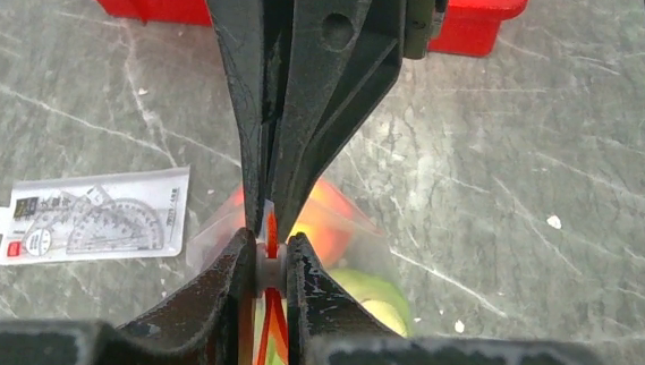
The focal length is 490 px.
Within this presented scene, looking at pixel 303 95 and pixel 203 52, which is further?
pixel 203 52

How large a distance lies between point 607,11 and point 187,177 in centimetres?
39.8

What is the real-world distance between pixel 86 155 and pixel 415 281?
322mm

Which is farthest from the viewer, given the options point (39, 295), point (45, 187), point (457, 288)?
point (45, 187)

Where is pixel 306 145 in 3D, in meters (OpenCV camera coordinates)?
(-0.005, -0.010, 0.139)

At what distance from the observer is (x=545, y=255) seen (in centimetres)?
36.1

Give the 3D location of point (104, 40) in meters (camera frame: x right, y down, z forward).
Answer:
(-0.235, -0.154, 0.515)

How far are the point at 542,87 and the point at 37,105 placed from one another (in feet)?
1.588

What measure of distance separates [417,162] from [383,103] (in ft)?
0.212

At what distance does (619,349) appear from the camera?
0.330 metres

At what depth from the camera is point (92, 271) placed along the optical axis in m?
0.402

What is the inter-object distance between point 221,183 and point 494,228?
22.4 cm

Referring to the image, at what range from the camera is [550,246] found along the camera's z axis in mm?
364

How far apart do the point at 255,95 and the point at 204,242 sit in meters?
0.285

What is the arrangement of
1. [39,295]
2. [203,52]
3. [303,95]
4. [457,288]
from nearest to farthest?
[303,95] < [457,288] < [39,295] < [203,52]

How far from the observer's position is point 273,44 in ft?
0.414

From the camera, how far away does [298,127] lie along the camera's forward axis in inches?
5.17

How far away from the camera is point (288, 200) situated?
14.5cm

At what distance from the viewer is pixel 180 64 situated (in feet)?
1.593

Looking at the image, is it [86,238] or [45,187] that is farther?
[45,187]

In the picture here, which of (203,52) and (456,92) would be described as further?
(203,52)

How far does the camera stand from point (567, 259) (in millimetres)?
358

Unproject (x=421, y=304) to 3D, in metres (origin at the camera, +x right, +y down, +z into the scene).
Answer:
(0.071, 0.088, 0.358)
